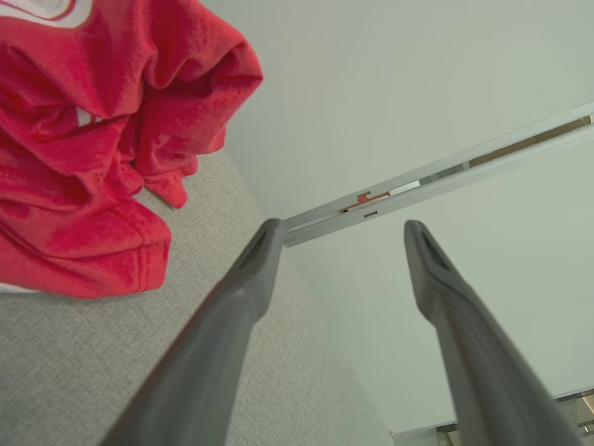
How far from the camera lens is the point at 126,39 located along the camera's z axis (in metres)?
0.165

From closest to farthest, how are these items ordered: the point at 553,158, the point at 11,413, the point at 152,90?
the point at 11,413
the point at 152,90
the point at 553,158

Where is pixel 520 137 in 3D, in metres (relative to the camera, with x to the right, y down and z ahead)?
(0.515, -0.197, 0.630)

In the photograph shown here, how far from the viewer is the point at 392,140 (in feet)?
2.243

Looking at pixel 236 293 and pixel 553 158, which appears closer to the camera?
pixel 236 293

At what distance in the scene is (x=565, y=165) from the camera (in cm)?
63.3

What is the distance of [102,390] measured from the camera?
0.596 ft

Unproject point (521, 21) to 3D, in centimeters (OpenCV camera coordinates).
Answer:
(45.5, -41.2, 53.7)

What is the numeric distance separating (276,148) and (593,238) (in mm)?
863

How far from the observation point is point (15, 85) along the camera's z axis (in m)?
0.153

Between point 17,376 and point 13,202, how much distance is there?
0.083 meters

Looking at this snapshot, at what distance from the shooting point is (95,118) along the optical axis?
0.202 m

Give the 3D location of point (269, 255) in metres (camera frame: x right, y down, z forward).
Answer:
(-0.008, 0.009, 0.090)

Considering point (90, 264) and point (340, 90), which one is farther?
point (340, 90)

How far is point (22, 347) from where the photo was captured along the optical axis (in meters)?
0.158

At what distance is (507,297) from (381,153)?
1.858ft

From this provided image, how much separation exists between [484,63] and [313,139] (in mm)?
406

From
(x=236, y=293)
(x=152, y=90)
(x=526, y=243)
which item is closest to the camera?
(x=236, y=293)

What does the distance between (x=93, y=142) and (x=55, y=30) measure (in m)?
0.058

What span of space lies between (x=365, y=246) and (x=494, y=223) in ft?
1.101

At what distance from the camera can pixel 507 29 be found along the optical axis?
1.797ft

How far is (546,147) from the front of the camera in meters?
0.623
